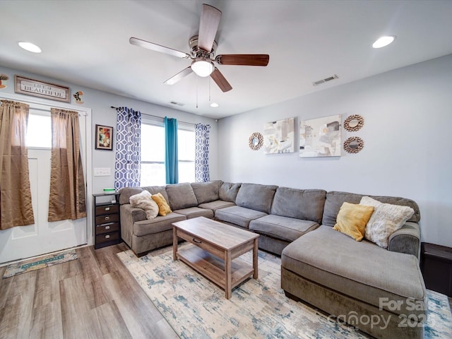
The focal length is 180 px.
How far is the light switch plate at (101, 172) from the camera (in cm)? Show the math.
Edge pixels: (93, 171), (110, 171)
Real size ≈ 30.9 cm
Size in pixels = 110 - 93 = 17 px
Distance = focal length · real size / size in pixels = 180 · 30.9 / 17 = 327.2 cm
